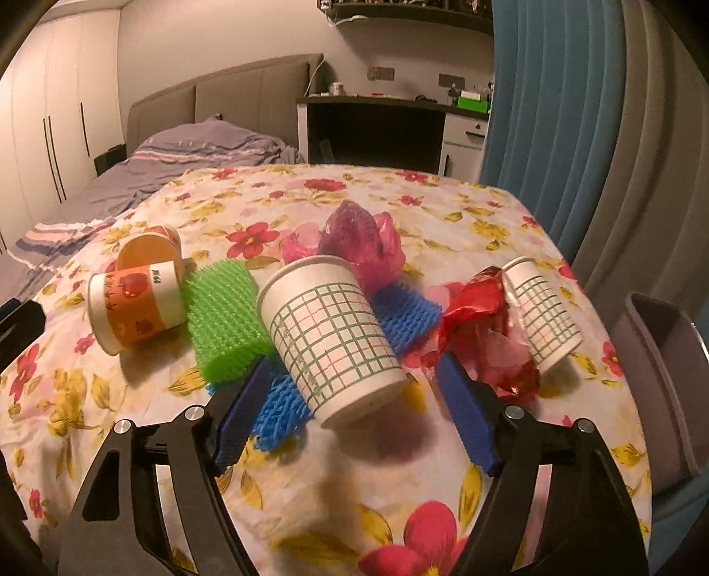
What's the depth to the checked cup at x=333, y=337? Tell me briefly.
I'd say 4.9 inches.
Locate any tabletop with one point.
x=399, y=496
Let me know the depth of the surface at x=329, y=364. Tell me briefly.
About 4.7 inches.
